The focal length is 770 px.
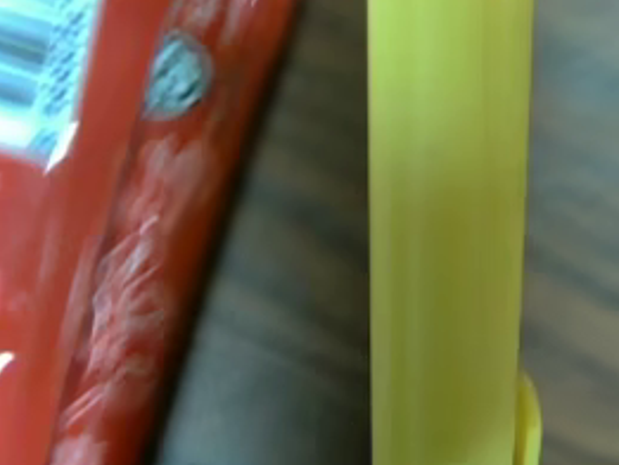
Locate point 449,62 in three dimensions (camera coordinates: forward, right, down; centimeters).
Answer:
(6.8, 1.2, -1.5)

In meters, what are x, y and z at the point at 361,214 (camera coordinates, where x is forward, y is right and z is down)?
(0.091, 0.006, -0.002)

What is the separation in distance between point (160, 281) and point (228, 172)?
0.01 metres

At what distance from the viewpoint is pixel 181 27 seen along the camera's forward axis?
0.278 feet

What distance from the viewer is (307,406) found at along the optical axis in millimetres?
95

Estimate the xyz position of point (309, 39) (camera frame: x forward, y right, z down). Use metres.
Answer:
(0.089, 0.000, -0.022)

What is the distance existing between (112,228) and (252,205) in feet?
0.05

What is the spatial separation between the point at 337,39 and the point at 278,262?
0.087 ft

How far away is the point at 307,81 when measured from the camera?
0.09 m

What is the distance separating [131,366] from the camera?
0.294ft

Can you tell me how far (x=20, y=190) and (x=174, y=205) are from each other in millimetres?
15

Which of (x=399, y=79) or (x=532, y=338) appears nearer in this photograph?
(x=399, y=79)

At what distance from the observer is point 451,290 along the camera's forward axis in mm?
70

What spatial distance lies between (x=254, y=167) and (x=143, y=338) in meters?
0.02

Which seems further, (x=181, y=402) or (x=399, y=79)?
(x=181, y=402)

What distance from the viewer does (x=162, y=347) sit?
9.1cm

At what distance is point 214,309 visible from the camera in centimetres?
9.5

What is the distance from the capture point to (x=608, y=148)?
8.7 centimetres

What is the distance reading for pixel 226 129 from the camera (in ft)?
0.29
